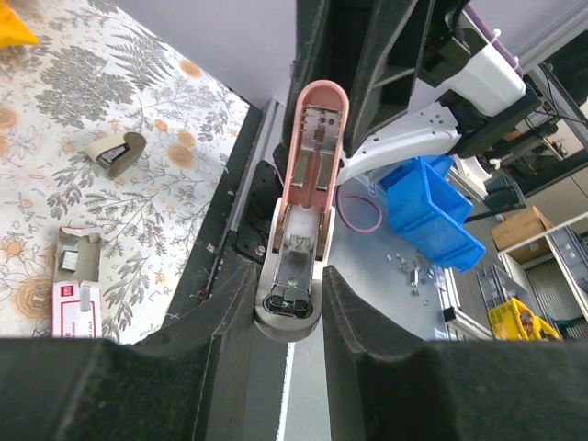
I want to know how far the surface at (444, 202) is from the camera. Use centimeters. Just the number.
89.3

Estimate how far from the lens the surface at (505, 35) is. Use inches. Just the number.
25.1

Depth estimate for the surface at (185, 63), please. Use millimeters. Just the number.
629

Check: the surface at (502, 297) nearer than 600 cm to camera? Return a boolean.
true

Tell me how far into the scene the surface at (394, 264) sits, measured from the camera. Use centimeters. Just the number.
74.1

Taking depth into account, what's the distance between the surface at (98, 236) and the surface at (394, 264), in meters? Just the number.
0.558

